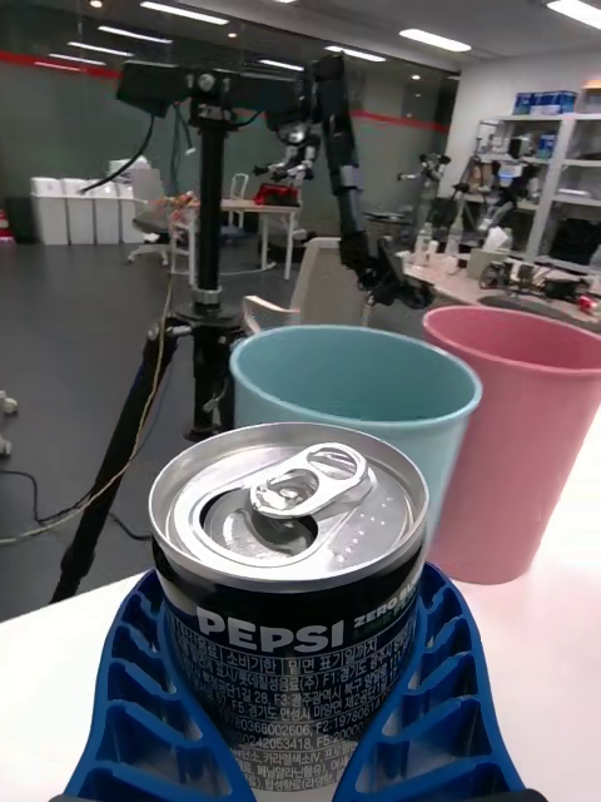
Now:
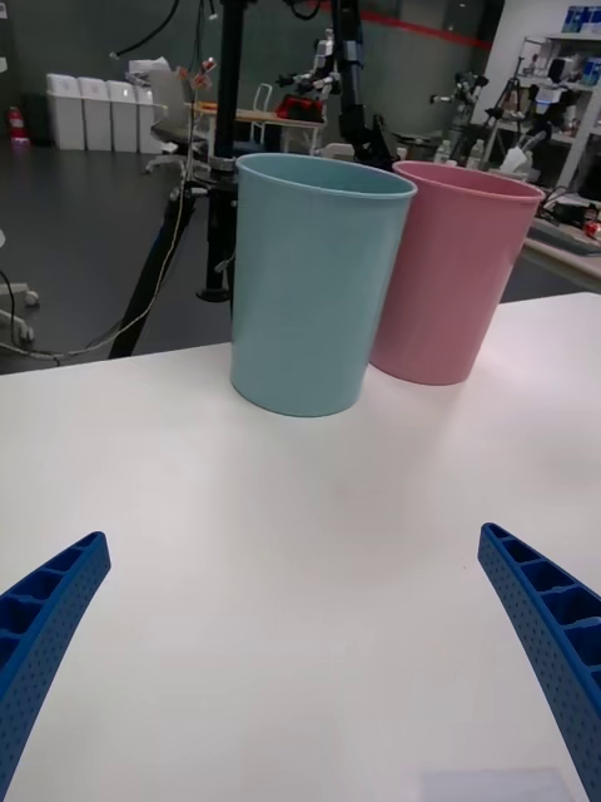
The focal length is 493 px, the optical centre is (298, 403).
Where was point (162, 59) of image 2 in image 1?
[141, 158]
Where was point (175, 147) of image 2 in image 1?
[157, 237]
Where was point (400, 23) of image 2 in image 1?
[363, 113]
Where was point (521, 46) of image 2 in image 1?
[477, 128]
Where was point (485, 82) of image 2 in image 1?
[448, 160]
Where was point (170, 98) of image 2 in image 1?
[150, 193]
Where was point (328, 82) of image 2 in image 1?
[301, 169]
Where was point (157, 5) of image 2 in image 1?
[135, 112]
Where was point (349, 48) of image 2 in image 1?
[346, 173]
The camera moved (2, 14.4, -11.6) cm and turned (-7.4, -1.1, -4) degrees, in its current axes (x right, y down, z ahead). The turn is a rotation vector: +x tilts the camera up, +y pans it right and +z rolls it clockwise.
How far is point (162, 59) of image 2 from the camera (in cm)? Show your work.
Match in image 1: (141, 158)
Lens distortion: small
With the camera's turn undone = (141, 158) rotated by (7.4, 1.1, 4) degrees = (160, 63)
Shift in y = 63 - 59 = 4 px, too small to triangulate
Depth by eye ≈ 565.8 cm
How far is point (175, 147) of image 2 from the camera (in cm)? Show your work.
Match in image 1: (157, 237)
Lens distortion: small
With the camera's turn undone = (157, 237) rotated by (7.4, 1.1, 4) degrees = (174, 154)
Shift in y = 154 - 147 = 7 px, too small to triangulate
Depth by eye ≈ 555.3 cm
